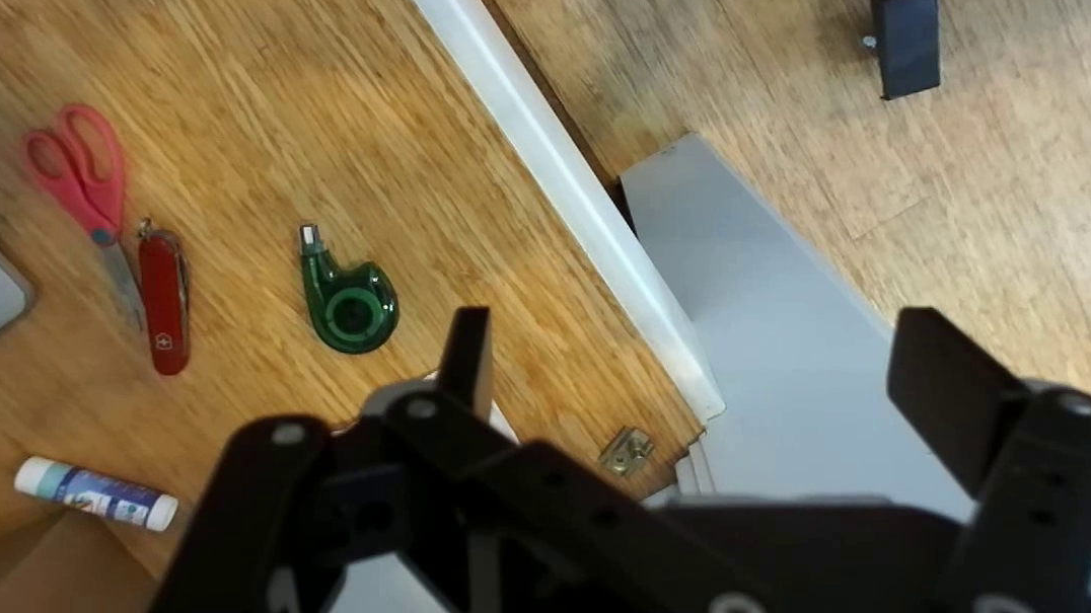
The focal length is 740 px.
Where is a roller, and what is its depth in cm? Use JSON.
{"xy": [354, 314], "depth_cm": 43.4}
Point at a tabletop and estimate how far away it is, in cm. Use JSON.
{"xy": [253, 128], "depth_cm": 41.6}
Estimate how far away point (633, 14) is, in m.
1.088
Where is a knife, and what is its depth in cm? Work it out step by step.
Position in the image: (164, 305)
Endpoints: (161, 230), (169, 375)
Span in the image = √((169 − 161)² + (375 − 230)²) = 145 px
Actual span ≈ 9.0 cm
Distance = focal length × actual span / span in the image = 740 × 9.0 / 145 = 45.9 cm
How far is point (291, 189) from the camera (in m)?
0.428
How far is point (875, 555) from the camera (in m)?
0.087
